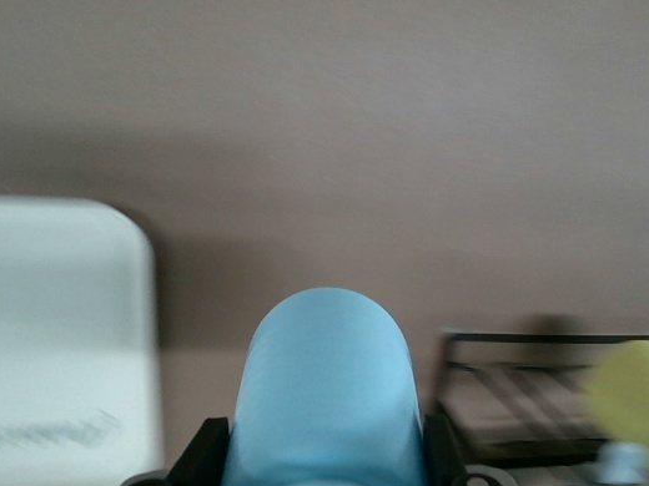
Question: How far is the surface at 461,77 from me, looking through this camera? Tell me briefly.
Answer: Close to 13.6 inches.

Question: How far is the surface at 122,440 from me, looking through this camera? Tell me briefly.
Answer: Close to 14.6 inches.

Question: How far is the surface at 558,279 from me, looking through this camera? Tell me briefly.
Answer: Close to 15.8 inches.

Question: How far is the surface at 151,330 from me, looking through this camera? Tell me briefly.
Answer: Close to 14.0 inches.

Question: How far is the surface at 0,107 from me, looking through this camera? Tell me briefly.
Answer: Close to 12.1 inches.

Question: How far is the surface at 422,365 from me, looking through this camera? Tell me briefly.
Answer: Close to 15.8 inches.

